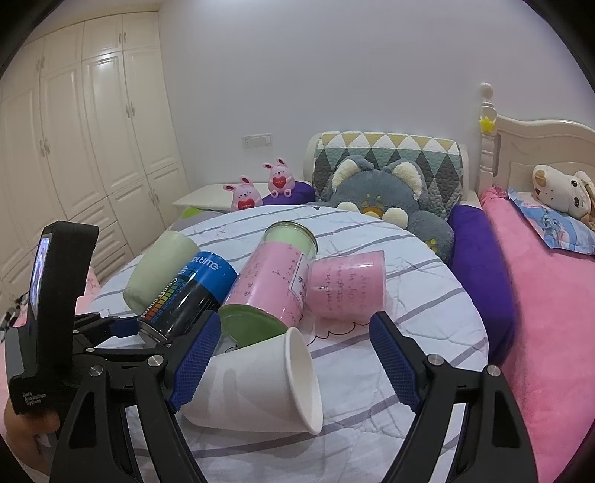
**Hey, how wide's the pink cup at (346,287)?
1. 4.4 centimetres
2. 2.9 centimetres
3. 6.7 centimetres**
3. 6.7 centimetres

